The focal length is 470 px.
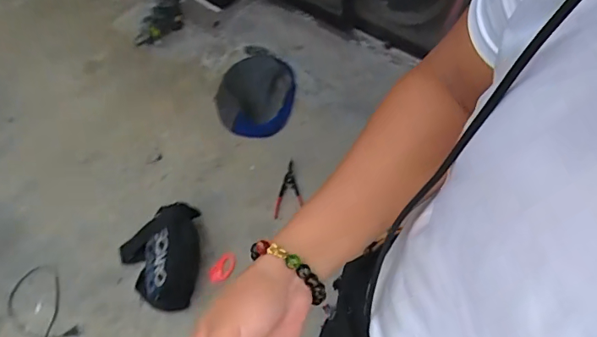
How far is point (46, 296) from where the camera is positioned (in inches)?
55.81

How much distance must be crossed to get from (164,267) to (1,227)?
57.9 cm

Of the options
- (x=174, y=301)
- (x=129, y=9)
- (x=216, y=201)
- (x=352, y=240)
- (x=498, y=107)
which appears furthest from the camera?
(x=129, y=9)

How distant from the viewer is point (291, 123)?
1.841 meters

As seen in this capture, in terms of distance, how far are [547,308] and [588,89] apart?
0.106 meters

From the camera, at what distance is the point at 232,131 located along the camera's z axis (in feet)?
5.842

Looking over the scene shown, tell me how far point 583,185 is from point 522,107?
58 millimetres

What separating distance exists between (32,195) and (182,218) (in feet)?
1.655

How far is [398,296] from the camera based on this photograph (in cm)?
38.3

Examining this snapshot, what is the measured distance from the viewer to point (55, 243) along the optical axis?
1.546 metres

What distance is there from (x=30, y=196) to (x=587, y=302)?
1670mm

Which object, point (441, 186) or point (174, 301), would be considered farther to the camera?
point (174, 301)

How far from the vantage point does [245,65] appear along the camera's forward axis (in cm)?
192.5

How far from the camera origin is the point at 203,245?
152.2 centimetres

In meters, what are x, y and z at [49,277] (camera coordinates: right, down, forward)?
(-0.778, 0.339, 1.472)

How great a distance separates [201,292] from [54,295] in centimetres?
44.3

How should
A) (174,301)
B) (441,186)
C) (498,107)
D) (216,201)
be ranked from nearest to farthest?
(498,107) < (441,186) < (174,301) < (216,201)

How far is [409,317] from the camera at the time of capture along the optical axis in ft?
1.179

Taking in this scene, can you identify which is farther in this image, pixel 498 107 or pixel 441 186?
pixel 441 186

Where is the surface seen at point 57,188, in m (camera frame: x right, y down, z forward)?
(-0.812, 0.067, 1.585)

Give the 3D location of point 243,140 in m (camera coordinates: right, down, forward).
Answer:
(-0.208, -0.105, 1.795)

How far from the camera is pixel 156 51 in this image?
2.045m

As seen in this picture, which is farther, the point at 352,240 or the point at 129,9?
the point at 129,9
